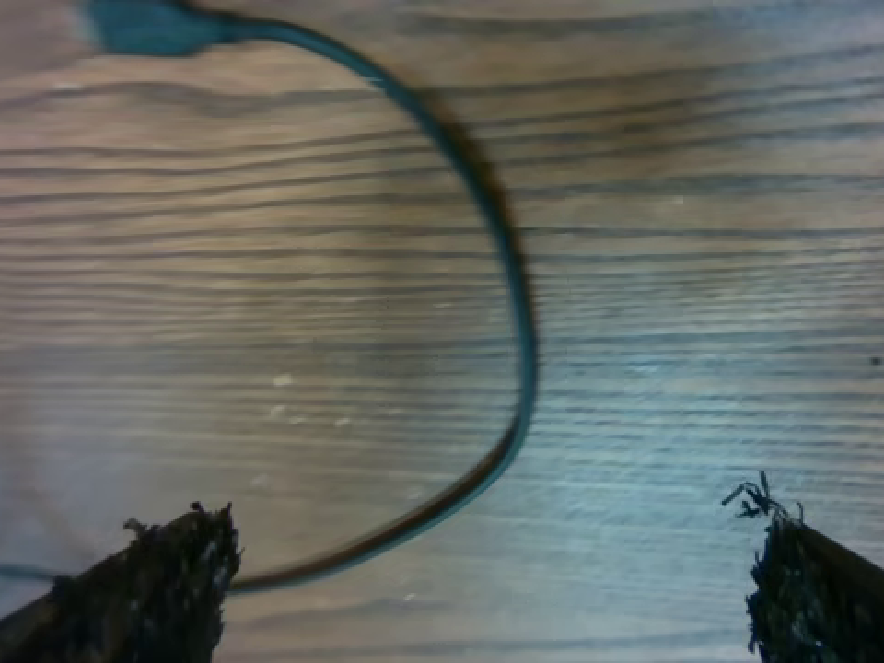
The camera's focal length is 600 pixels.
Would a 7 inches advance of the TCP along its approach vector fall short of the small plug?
nope

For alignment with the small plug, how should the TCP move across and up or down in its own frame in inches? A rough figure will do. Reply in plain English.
You point straight at the small plug after moving 3 inches left and 3 inches up.

